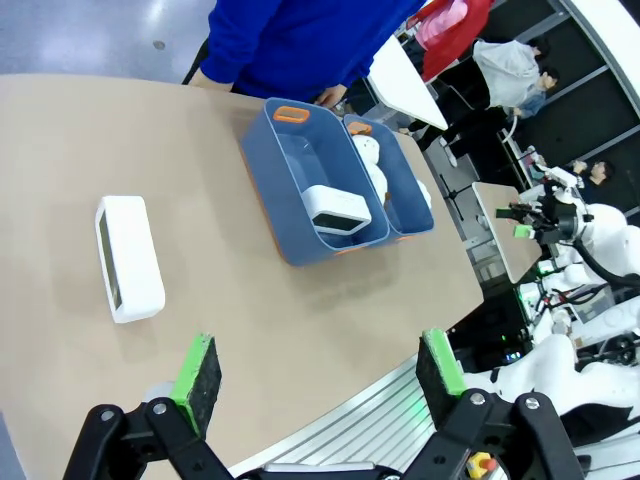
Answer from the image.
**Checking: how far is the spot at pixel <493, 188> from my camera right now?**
2.20 meters

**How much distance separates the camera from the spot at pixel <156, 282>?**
0.35 meters

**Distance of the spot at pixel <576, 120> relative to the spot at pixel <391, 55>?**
4.20 meters

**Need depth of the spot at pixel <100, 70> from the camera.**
1.35 meters

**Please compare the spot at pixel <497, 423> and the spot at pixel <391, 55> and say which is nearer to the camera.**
The spot at pixel <497, 423>

